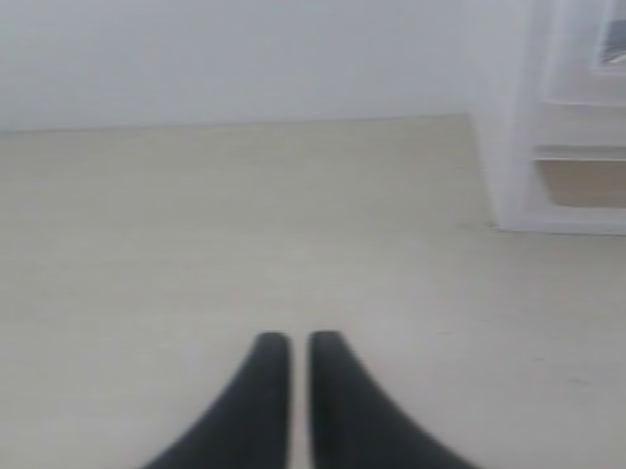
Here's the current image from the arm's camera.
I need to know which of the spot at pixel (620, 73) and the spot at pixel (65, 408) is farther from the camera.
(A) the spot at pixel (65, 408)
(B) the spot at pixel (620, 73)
(B)
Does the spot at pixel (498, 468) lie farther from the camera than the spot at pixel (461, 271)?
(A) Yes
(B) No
(B)
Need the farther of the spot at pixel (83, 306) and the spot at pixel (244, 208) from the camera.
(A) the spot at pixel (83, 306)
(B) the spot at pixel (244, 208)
(B)
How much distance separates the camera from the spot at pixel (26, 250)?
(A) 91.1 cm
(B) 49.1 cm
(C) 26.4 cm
(B)
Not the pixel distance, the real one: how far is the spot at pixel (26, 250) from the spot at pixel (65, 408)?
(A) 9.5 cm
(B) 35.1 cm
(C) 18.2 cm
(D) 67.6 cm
(C)
